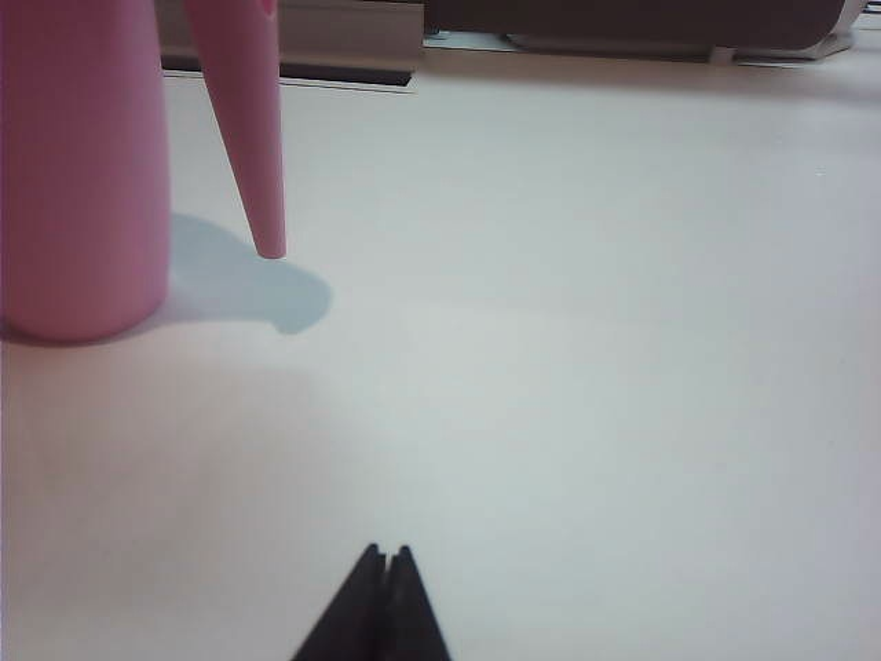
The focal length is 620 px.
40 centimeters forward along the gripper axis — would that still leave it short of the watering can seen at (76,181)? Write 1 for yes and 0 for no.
0
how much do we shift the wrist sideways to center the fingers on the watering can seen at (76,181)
That's 0.149 meters to the left.
